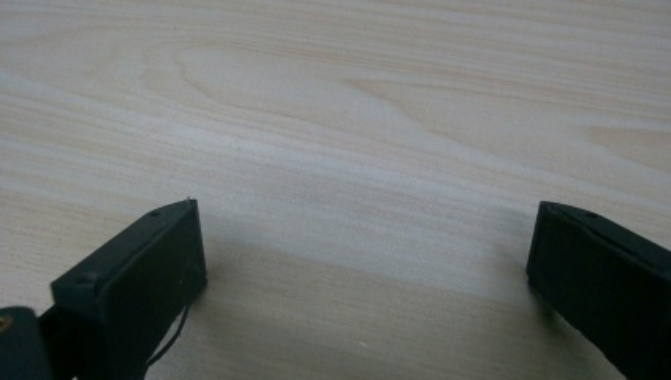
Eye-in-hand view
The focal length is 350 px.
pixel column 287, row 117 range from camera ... 12.4 cm
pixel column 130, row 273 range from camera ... 5.8 cm
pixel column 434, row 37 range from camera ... 14.4 cm
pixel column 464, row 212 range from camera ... 10.8 cm
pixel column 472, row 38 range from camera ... 14.3 cm
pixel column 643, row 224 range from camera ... 10.6 cm
